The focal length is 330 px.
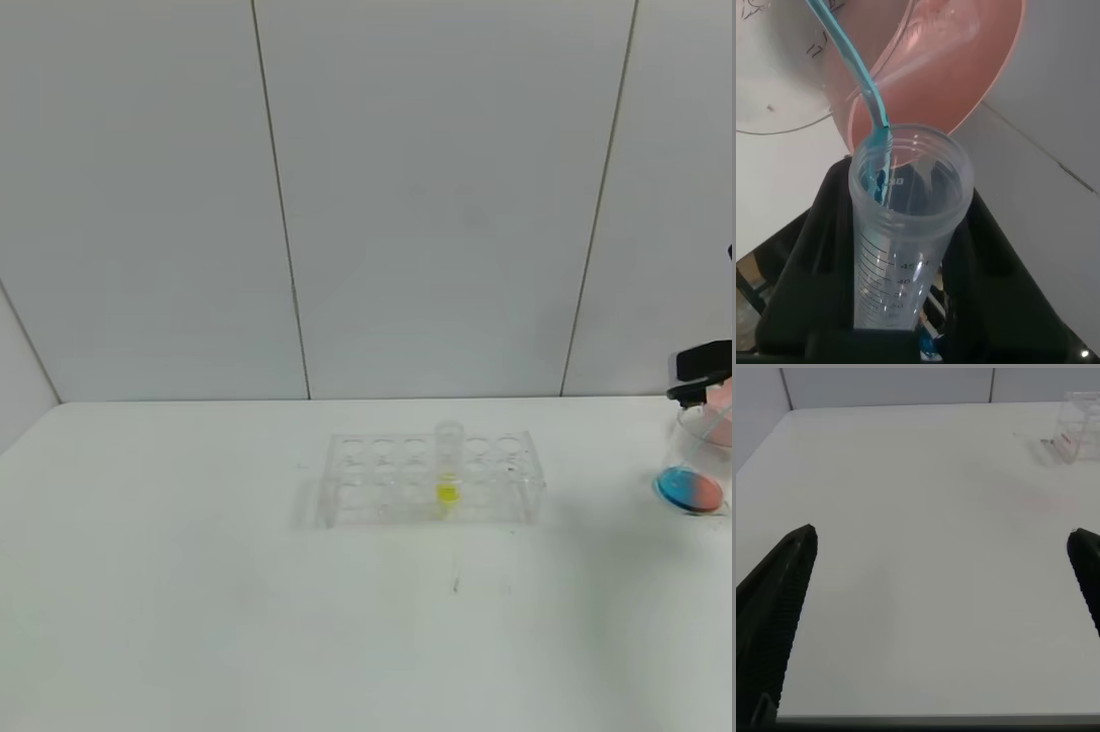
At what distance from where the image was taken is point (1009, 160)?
0.461 metres

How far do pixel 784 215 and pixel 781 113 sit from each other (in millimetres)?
140

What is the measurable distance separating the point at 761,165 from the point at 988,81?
7.86 inches

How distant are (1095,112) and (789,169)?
0.281 meters

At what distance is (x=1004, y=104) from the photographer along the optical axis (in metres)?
0.410

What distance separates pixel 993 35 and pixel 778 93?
0.164m

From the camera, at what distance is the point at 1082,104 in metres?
0.325

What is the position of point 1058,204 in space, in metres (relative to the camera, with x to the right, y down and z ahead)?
(0.171, 0.028, 0.436)

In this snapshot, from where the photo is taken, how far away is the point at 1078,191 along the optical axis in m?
0.402

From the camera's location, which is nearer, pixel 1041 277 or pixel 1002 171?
pixel 1002 171

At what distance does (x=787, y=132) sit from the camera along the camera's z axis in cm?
25.6

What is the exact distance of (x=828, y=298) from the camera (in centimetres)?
6.9

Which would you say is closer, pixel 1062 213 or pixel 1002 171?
pixel 1062 213

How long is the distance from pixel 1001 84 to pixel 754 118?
10.95 inches

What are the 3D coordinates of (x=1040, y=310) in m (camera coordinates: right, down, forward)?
(0.026, 0.027, 0.074)

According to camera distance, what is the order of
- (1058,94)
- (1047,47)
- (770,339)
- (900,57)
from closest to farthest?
1. (770,339)
2. (900,57)
3. (1047,47)
4. (1058,94)

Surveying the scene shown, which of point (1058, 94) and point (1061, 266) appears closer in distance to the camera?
point (1058, 94)

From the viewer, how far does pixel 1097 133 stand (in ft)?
1.087

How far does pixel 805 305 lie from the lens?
0.066 m

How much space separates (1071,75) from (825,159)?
0.237 meters

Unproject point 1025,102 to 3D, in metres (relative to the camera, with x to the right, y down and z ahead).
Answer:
(0.115, -0.087, 0.381)

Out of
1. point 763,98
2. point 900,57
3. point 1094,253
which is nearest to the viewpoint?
point 763,98

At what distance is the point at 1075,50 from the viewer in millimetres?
295
